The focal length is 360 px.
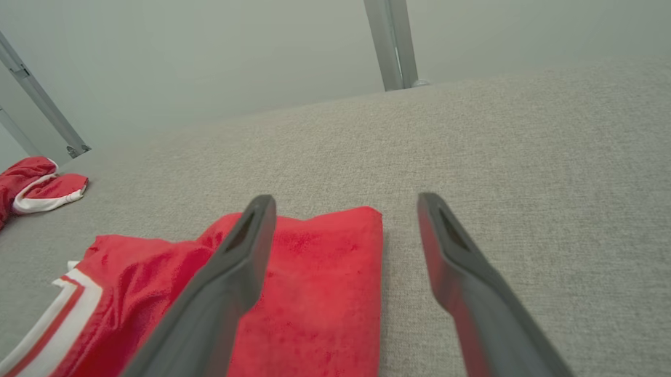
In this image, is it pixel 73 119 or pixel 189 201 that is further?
pixel 73 119

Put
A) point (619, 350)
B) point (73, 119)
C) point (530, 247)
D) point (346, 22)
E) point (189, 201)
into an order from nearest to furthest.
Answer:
point (619, 350), point (530, 247), point (189, 201), point (346, 22), point (73, 119)

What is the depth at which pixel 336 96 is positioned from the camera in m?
0.745

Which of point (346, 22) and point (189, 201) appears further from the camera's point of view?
point (346, 22)

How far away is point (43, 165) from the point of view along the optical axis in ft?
1.579

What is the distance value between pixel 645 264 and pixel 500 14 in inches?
20.88

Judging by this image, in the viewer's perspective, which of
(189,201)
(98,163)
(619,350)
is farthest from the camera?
(98,163)

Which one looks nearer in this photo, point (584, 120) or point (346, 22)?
point (584, 120)

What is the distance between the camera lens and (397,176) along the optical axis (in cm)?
27.4

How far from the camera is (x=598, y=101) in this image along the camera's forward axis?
279 millimetres

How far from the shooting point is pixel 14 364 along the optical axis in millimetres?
147

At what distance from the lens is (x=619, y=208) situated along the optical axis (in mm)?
197

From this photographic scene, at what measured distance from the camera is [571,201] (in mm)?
210

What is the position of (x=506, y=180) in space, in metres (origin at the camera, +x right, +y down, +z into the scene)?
(0.113, -0.005, 0.237)

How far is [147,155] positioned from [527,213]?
0.447 metres

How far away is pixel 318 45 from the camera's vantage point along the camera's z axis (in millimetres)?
678

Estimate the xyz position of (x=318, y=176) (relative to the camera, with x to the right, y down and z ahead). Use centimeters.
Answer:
(-1.5, -1.1, 30.6)

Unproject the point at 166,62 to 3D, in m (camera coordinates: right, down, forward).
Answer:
(-0.379, -0.283, 0.781)

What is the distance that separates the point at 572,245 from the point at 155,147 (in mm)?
480

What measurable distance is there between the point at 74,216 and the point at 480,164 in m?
0.417

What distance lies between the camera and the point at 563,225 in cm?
20.0

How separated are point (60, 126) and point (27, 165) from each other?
65.7 cm

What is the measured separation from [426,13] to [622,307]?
0.565m
